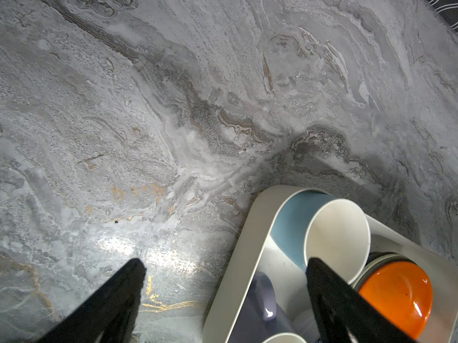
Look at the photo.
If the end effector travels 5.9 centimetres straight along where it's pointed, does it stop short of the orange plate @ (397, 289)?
Yes

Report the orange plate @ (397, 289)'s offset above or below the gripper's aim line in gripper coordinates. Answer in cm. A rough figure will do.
down: 23

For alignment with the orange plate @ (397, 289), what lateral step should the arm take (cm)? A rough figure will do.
right: 28

